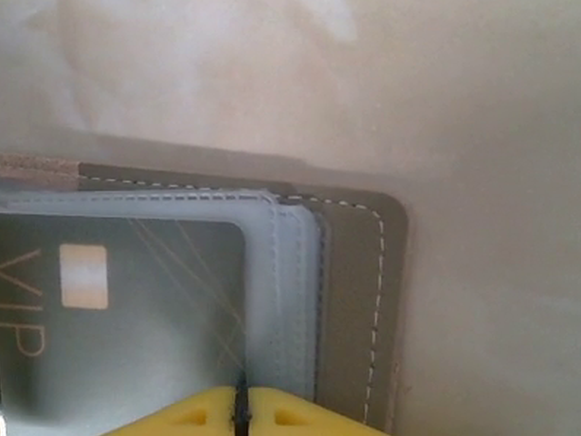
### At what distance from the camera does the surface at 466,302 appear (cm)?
Roughly 8.7 cm from the viewpoint.

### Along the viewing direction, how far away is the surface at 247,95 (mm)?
Approximately 94 mm.

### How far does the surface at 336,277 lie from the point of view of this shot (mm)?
Its depth is about 93 mm.

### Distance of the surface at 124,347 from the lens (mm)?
The camera is 95 mm from the surface at 124,347.

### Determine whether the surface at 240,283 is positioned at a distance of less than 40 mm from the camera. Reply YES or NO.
NO

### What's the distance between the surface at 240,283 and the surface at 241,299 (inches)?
Straight line: 0.1 in.

